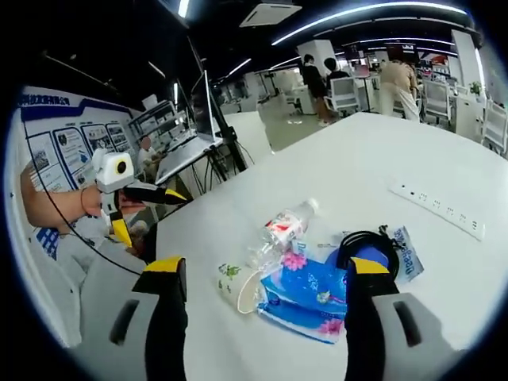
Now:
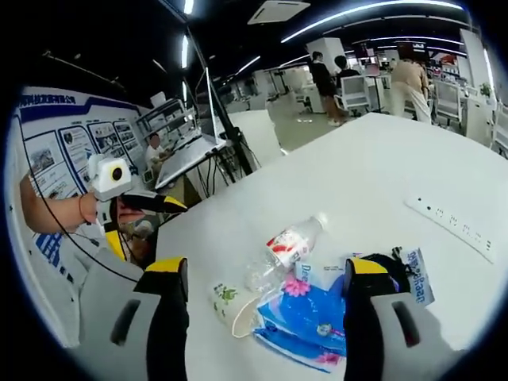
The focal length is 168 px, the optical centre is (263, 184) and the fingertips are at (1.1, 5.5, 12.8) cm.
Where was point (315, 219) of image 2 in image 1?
[307, 204]
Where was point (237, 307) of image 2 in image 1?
[241, 283]
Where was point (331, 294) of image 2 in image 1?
[327, 267]
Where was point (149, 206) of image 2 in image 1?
[150, 198]
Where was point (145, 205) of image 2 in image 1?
[147, 197]
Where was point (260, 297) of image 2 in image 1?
[262, 271]
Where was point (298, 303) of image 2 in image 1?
[296, 276]
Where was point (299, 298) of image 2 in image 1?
[297, 272]
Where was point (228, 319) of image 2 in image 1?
[233, 294]
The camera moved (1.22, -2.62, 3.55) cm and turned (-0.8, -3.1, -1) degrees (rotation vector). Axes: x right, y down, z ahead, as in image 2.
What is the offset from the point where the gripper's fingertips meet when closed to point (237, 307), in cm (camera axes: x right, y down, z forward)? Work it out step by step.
Same point in image 1: (241, 283)
Lens distortion: too large to triangulate
Depth ≈ 16.4 cm
Right of the camera ≈ -3.1 cm
Down from the camera ≈ 15.2 cm
Offset = (right, down, depth) − fingertips = (-3.1, 15.2, 16.4) − (1.1, 5.5, 12.8) = (-4.2, 9.7, 3.6) cm
Between the fingers? no
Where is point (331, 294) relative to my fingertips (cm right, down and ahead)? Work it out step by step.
Same point in image 1: (327, 267)
Lens distortion: too large to triangulate
Depth ≈ 16.5 cm
Right of the camera ≈ 8.6 cm
Down from the camera ≈ 13.9 cm
Offset = (right, down, depth) − fingertips = (8.6, 13.9, 16.5) − (1.1, 5.5, 12.8) = (7.5, 8.4, 3.7) cm
Between the fingers? no
